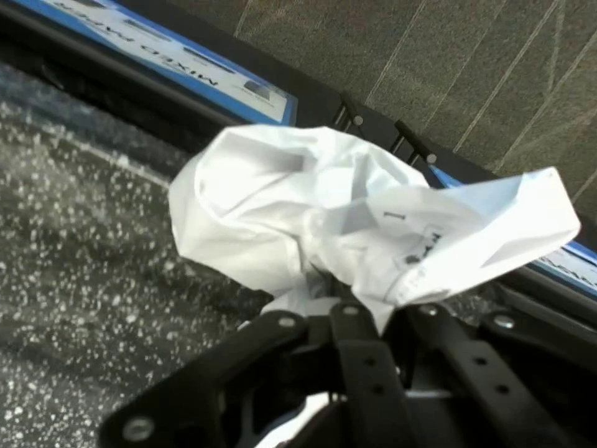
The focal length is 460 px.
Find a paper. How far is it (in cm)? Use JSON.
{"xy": [299, 204], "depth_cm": 15.0}
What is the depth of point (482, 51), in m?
0.927
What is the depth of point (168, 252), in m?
0.181
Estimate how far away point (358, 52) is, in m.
0.941
